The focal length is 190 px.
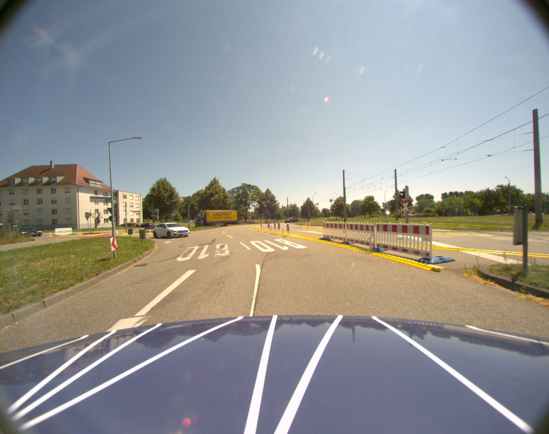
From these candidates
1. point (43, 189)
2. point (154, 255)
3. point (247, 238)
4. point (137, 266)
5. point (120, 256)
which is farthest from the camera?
point (43, 189)

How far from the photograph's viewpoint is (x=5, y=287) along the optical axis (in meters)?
5.15

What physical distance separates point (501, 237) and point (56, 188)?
81.2 metres

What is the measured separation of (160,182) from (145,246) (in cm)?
3968

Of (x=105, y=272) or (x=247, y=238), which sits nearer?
(x=105, y=272)

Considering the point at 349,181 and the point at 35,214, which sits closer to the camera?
the point at 349,181

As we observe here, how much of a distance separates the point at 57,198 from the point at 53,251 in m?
60.5

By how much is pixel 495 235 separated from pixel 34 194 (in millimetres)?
87042

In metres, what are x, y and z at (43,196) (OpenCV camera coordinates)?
(-61.91, -6.12, 51.42)

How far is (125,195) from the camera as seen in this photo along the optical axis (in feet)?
209

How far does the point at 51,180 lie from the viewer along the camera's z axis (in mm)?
51373

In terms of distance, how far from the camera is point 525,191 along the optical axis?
253 ft

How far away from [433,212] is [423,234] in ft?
284

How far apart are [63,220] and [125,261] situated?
67.4 m

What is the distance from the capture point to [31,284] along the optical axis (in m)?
5.13

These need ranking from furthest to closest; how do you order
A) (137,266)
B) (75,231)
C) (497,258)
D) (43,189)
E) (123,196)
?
(123,196) > (43,189) > (75,231) > (137,266) > (497,258)

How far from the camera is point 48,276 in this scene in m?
5.91

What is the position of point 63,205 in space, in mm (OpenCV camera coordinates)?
(-56292, -3536, 51049)

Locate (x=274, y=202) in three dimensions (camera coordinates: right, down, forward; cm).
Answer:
(-39, -540, 6414)

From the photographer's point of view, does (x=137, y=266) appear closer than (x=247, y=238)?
Yes

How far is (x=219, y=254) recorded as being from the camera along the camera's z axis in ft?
29.6

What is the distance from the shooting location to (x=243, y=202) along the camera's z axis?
216ft

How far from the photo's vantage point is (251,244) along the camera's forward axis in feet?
38.5
